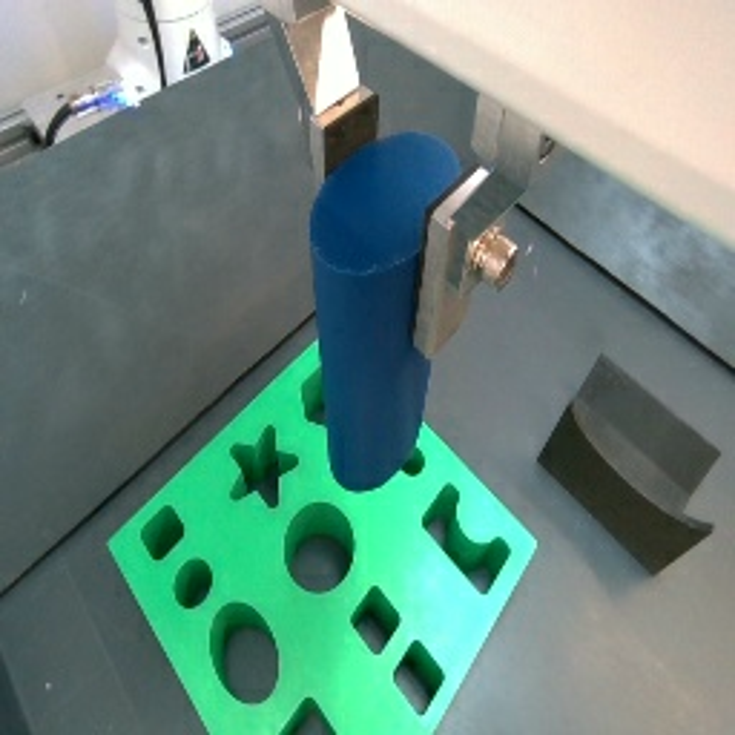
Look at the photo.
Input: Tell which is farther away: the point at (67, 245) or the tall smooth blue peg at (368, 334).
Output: The point at (67, 245)
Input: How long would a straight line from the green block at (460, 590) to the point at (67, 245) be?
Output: 35.9 cm
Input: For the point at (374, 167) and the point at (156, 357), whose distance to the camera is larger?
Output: The point at (156, 357)
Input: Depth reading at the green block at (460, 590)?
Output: 32.3 cm
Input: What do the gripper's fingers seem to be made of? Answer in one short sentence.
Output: They seem to be made of metal.
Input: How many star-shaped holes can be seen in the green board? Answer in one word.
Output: One
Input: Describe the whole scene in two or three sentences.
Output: A gripper holds a blue oval peg above a green board with holes of various shapes, including a star and ovals. A dark block with a curved cut-out lies to the right on a grey surface. Part of a white robot is visible in the background at the top left.
